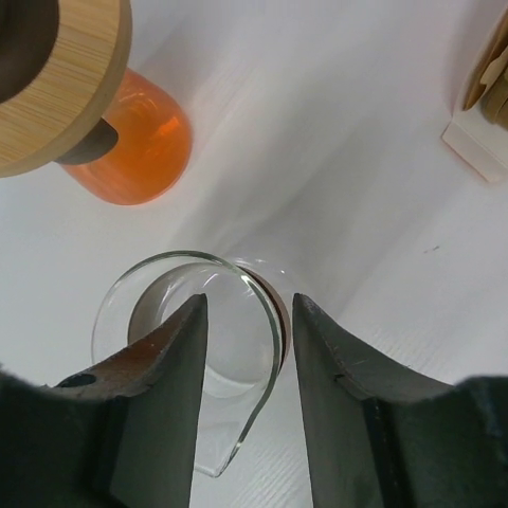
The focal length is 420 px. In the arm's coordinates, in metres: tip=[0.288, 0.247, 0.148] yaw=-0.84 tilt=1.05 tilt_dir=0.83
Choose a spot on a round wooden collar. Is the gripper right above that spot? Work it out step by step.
Round wooden collar: pixel (8, 138)
Where the gripper would land: (287, 311)
Gap right in the picture: about -0.094 m
Gap up in the picture: about 0.067 m
Picture right, in the arm's axes = (cos(yaw), sin(yaw)) = (cos(-0.84), sin(-0.84)) = (0.667, -0.745)
Picture up, in the arm's axes = (-sin(yaw), cos(yaw)) = (0.745, 0.667)
Move = gap right * picture right + gap up * picture up = -0.094 * (0.667, -0.745) + 0.067 * (0.745, 0.667) = (-0.013, 0.115) m
New position = tip + move = (0.288, 0.247) + (-0.013, 0.115) = (0.275, 0.362) m
Distance to move = sqrt((-0.013)^2 + 0.115^2) = 0.116 m
Lined up (within 0.02 m)? 0.116 >= 0.02, so no
